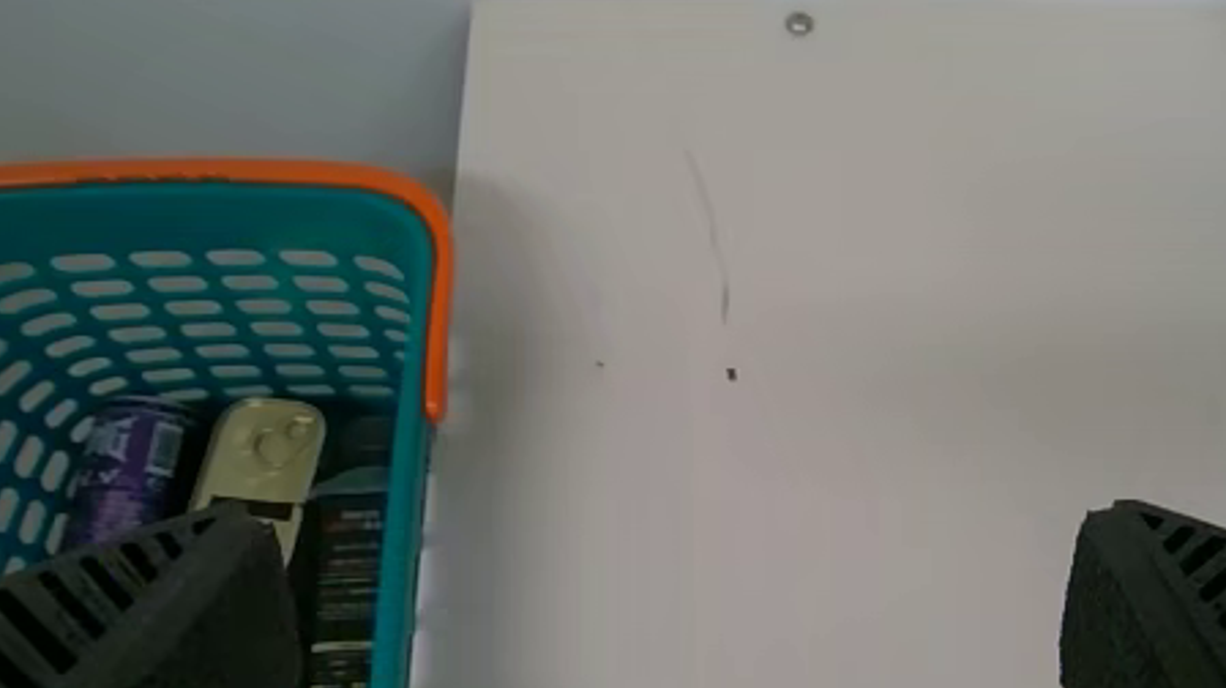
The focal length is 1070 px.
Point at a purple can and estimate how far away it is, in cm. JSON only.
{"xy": [126, 476], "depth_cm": 52.6}
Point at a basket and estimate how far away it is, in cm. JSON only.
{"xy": [47, 290], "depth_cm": 49.6}
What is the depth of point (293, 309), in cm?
52.5
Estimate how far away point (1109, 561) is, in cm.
10.2
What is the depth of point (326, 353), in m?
0.557
